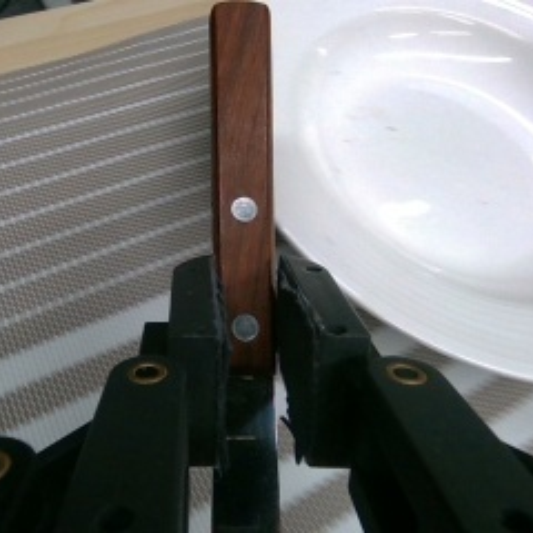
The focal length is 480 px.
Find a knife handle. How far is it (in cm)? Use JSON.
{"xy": [240, 105], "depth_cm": 10.1}
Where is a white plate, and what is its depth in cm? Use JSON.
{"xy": [474, 118], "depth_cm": 22.3}
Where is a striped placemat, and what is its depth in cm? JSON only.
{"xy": [25, 176], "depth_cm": 18.9}
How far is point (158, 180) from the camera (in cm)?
19.5
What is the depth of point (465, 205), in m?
0.199
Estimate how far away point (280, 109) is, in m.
0.182
